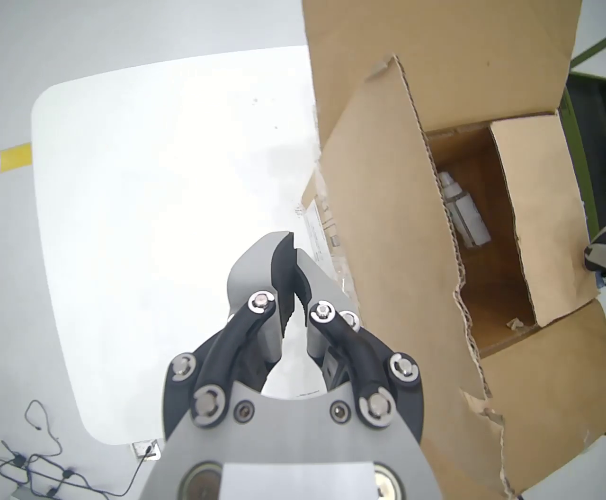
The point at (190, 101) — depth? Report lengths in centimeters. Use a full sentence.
The z-distance from the camera to the point at (190, 101) is 35.1 cm.
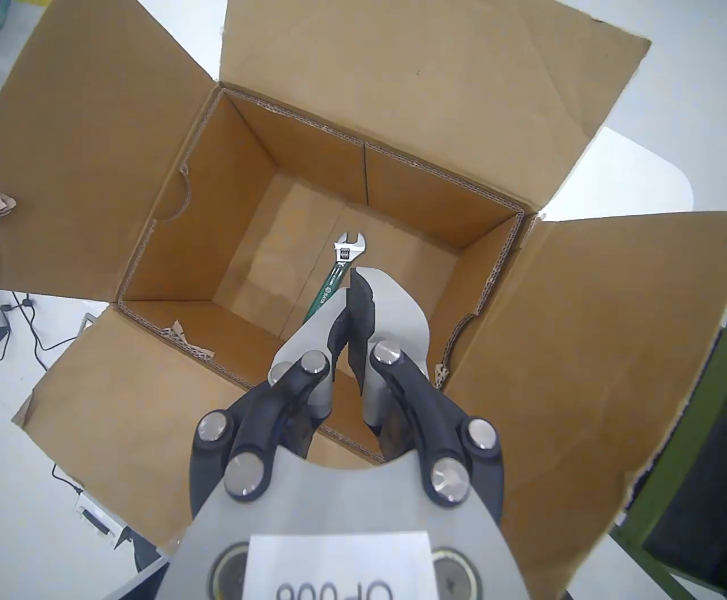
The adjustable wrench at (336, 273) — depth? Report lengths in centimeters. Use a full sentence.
The z-distance from the camera to the adjustable wrench at (336, 273) is 37.6 cm.
